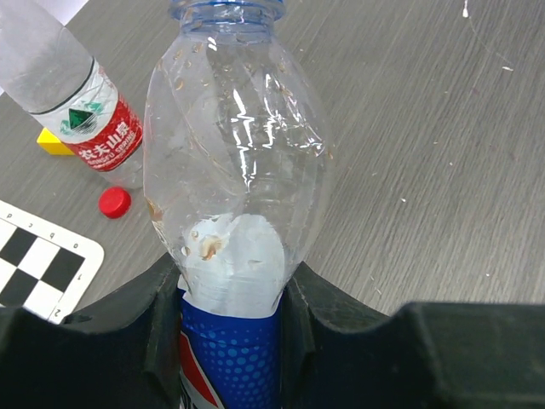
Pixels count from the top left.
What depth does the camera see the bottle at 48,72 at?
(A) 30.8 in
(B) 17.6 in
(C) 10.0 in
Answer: (C) 10.0 in
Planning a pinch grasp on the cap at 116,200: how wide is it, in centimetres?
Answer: 3.2 cm
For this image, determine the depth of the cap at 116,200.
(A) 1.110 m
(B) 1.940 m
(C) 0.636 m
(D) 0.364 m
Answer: (D) 0.364 m
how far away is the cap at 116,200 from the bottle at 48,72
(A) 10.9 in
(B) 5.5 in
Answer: (B) 5.5 in
